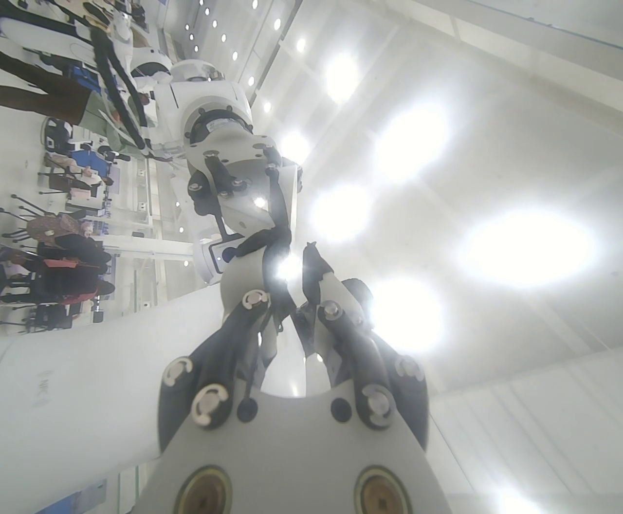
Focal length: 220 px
> farther from camera: the point at (42, 400) or the point at (555, 495)?
the point at (555, 495)
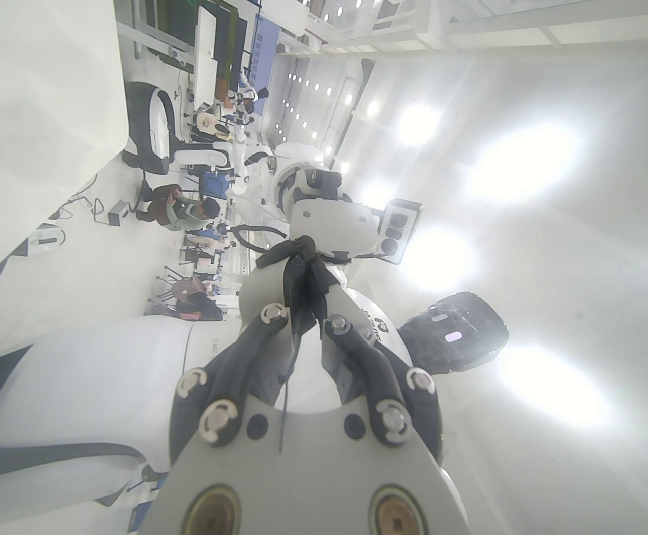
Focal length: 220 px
> farther from camera: the point at (378, 216) or the point at (405, 17)?
the point at (405, 17)
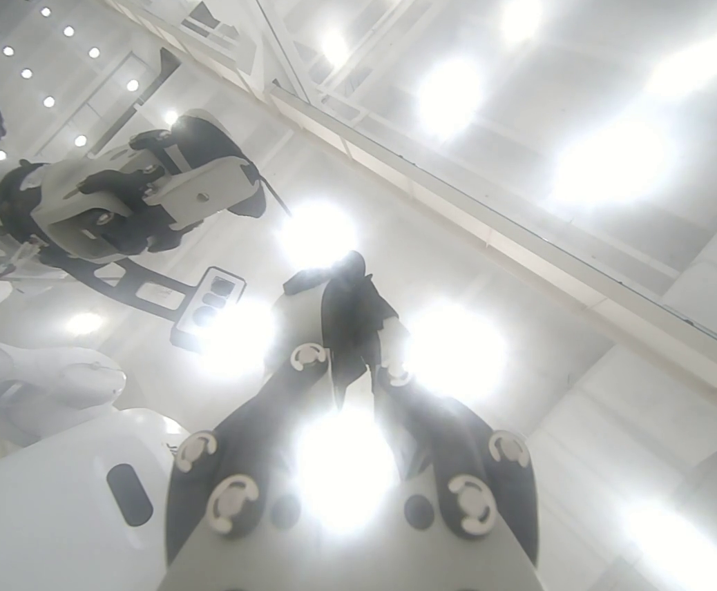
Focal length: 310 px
> farther from camera: the point at (713, 237) or the point at (380, 5)?
the point at (380, 5)
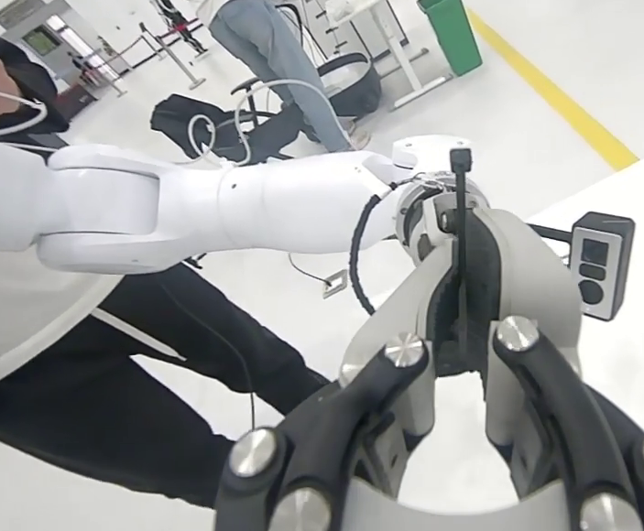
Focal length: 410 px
> farther from camera: the point at (301, 135) or the point at (311, 300)?
the point at (301, 135)
